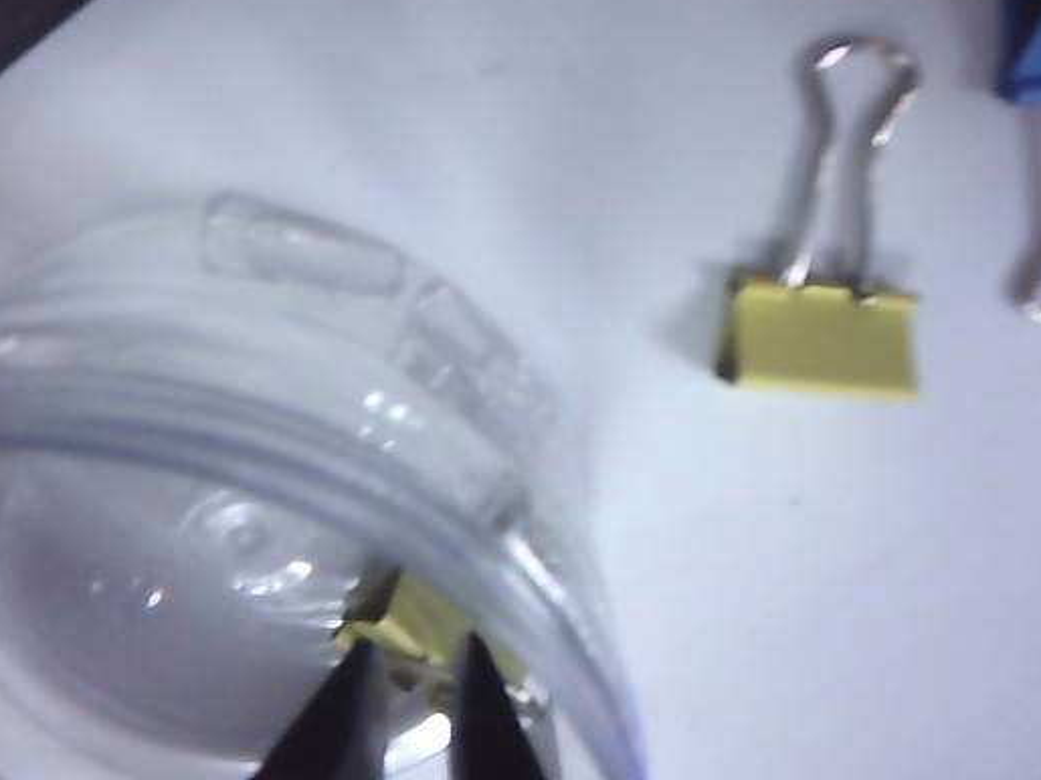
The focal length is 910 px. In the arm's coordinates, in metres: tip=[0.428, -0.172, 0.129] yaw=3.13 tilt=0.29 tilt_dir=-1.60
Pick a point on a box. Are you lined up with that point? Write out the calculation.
Box: pixel (257, 419)
Going straight down, the gripper lands at: (451, 493)
Error right in the image ≈ -0.027 m
Error up in the image ≈ 0.012 m
Image right, in the arm's axes = (cos(yaw), sin(yaw)) = (cos(3.13), sin(3.13)) = (-1.000, 0.012)
Image up, in the arm's axes = (-sin(yaw), cos(yaw)) = (-0.012, -1.000)
Move = error right × image right + error up × image up = -0.027 × (-1.000, 0.012) + 0.012 × (-0.012, -1.000) = (0.027, -0.012) m
Target = tip + move = (0.428, -0.172) + (0.027, -0.012) = (0.455, -0.184) m
Length of the move = √(0.027² + (-0.012)²) = 0.030 m
Lined up (within 0.02 m)? 0.030 ≥ 0.02, so no
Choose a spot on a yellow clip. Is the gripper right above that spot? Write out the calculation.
Yellow clip: pixel (401, 621)
Going straight down, the gripper lands at: (451, 493)
Error right in the image ≈ -0.007 m
Error up in the image ≈ -0.019 m
Image right, in the arm's axes = (cos(yaw), sin(yaw)) = (cos(3.13), sin(3.13)) = (-1.000, 0.012)
Image up, in the arm's axes = (-sin(yaw), cos(yaw)) = (-0.012, -1.000)
Move = error right × image right + error up × image up = -0.007 × (-1.000, 0.012) + (-0.019) × (-0.012, -1.000) = (0.007, 0.019) m
Target = tip + move = (0.428, -0.172) + (0.007, 0.019) = (0.435, -0.153) m
Length of the move = √(0.007² + 0.019²) = 0.02025 m
Lined up (within 0.02 m)? 0.02025 ≥ 0.02, so no
